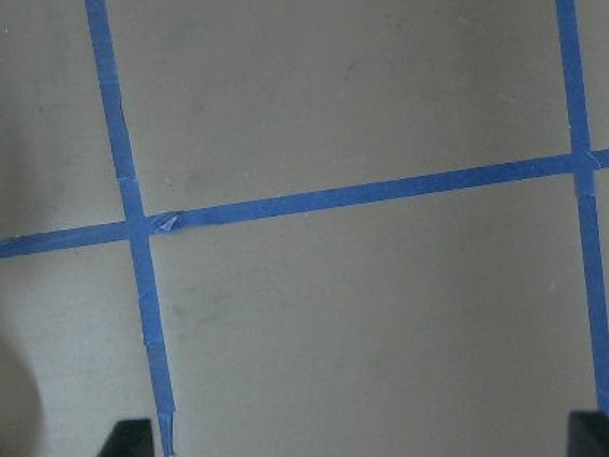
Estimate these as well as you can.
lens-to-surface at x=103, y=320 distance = 36 centimetres
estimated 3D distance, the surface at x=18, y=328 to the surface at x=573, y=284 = 29 centimetres
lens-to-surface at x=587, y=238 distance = 36 centimetres
